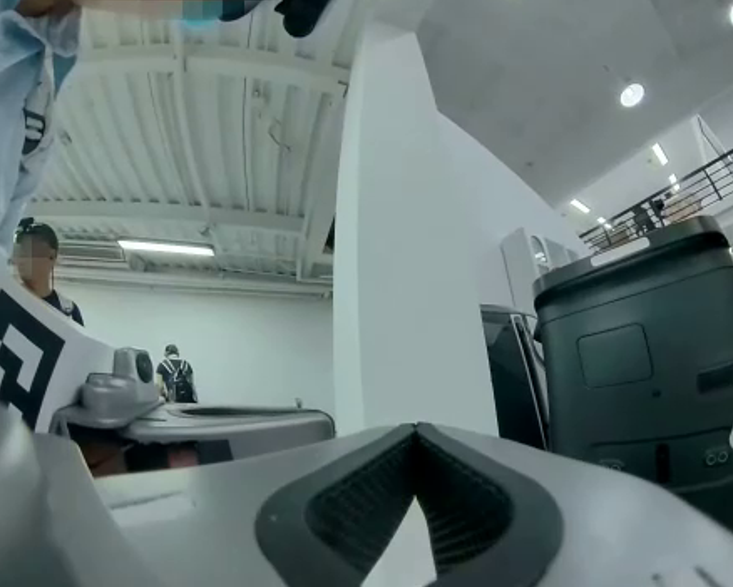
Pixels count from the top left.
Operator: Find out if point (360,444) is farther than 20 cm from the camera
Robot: No
